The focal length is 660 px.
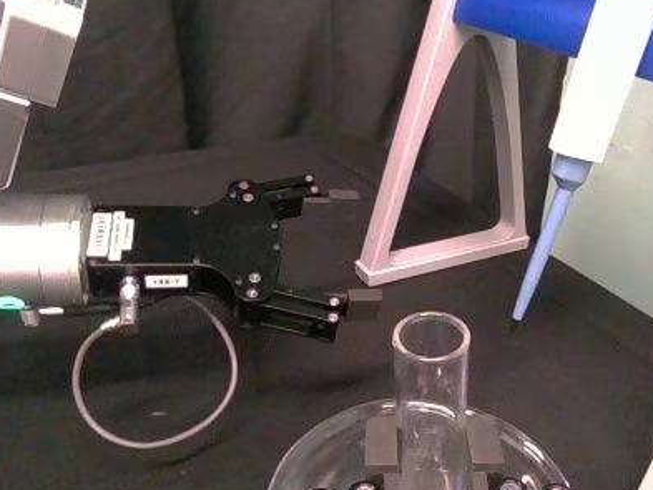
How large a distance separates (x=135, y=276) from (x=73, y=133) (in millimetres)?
454

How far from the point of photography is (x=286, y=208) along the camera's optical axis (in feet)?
1.303

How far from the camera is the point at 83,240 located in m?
0.333

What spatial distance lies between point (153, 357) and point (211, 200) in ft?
0.856

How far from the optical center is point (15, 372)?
1.433 ft

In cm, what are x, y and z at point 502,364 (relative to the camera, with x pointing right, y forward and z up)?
(12.3, 44.7, -8.3)

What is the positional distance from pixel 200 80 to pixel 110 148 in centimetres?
12.8

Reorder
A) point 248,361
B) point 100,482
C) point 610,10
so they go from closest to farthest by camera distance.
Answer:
point 610,10, point 100,482, point 248,361

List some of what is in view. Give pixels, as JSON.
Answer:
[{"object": "tube", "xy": [431, 391]}]

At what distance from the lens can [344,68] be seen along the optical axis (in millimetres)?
818

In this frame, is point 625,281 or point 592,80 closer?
point 592,80

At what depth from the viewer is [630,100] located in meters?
0.799

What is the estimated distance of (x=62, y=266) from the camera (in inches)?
12.81

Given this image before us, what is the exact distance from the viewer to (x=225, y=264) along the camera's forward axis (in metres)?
0.342

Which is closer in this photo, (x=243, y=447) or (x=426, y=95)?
(x=243, y=447)

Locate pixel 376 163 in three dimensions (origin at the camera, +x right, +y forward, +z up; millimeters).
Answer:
(60, 767, 96)

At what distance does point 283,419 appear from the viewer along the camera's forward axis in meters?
0.398

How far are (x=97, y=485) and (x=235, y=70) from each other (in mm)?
539
